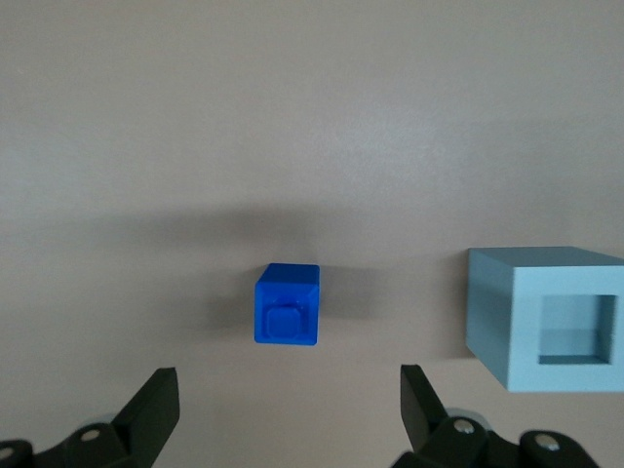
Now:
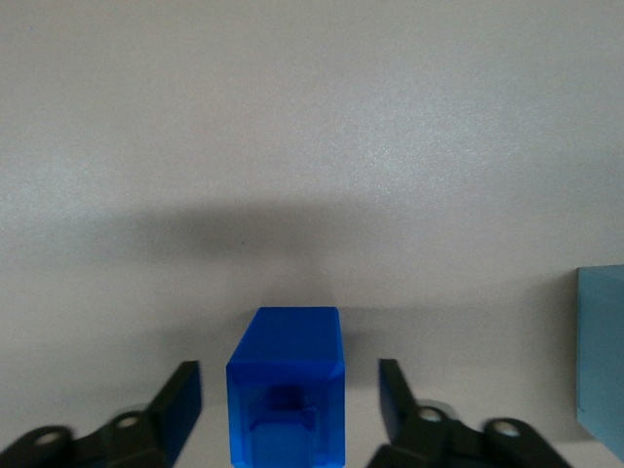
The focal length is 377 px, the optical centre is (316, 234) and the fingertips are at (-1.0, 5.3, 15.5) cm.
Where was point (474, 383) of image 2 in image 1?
[400, 317]
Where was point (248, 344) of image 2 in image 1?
[266, 276]
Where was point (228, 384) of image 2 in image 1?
[256, 292]
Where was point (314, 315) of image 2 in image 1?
[304, 267]
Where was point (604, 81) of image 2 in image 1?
[489, 135]
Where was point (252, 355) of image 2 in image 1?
[269, 280]
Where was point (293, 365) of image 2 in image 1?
[291, 284]
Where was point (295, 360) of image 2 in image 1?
[292, 282]
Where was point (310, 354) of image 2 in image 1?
[300, 280]
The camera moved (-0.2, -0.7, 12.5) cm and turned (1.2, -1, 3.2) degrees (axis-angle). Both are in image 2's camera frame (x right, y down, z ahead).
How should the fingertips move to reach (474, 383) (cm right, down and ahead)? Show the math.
Match in image 1: (400, 317)
Lens distortion: small
With the camera's turn undone = (400, 317) rotated by (-1.2, 1, -3.2) degrees = (412, 321)
Disparity in x = 412 - 474 = -62 px
Pixels from centre = 412 - 316 = 96 px
Depth = (focal length * move right - pixels from centre * move ahead) / disparity = (377 * (-0.2) - 96 * 12.5) / (-62) = (-75.4 - 1200) / (-62) = -1275.4 / (-62) = 20.6 cm
Right of the camera = (x - centre x) * depth / focal length = (474 - 316) * 20.6 / 377 = 8.6 cm
Down from the camera = (y - centre y) * depth / focal length = (383 - 234) * 20.6 / 377 = 8.1 cm
Offset = (right, down, depth) - fingertips = (8.6, 8.1, 20.6) - (-1.0, 5.3, 15.5) = (9.6, 2.8, 5.1) cm
Between the fingers? no
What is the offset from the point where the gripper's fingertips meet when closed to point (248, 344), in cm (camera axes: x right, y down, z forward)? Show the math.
Match in image 1: (266, 276)
Lens distortion: small
With the camera's turn undone = (266, 276) rotated by (-1.2, 1, -3.2) degrees = (275, 286)
Disparity in y = 286 - 344 = -58 px
Pixels from centre = 286 - 234 = 52 px
Depth = (focal length * move down - pixels from centre * move ahead) / disparity = (377 * (-0.7) - 52 * 12.5) / (-58) = (-263.9 - 650) / (-58) = -913.9 / (-58) = 15.8 cm
Right of the camera = (x - centre x) * depth / focal length = (248 - 316) * 15.8 / 377 = -2.8 cm
Down from the camera = (y - centre y) * depth / focal length = (344 - 234) * 15.8 / 377 = 4.6 cm
Offset = (right, down, depth) - fingertips = (-2.8, 4.6, 15.8) - (-1.0, 5.3, 15.5) = (-1.8, -0.7, 0.3) cm
Between the fingers? yes
